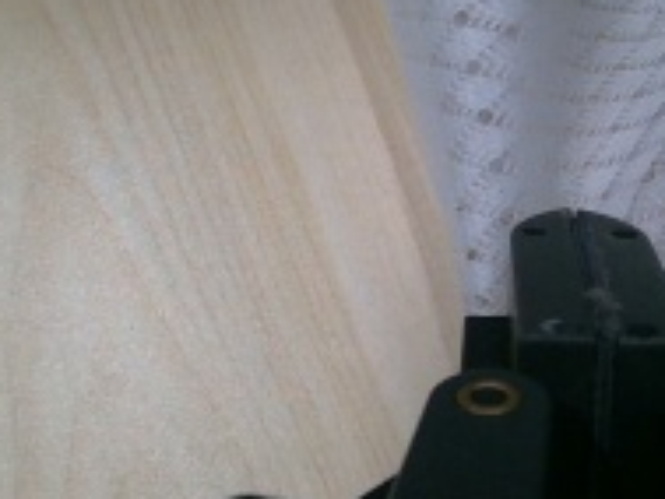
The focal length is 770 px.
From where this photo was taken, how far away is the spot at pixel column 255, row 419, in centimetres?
Roughly 11.3 cm
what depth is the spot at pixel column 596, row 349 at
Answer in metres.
Roughly 0.070 m
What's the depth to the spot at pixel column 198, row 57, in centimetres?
Roughly 13.6 cm
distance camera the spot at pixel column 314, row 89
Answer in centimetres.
Roughly 13.0 cm
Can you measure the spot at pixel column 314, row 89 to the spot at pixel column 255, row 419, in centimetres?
Roughly 5.4 cm
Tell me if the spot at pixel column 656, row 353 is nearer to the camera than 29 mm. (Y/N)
N
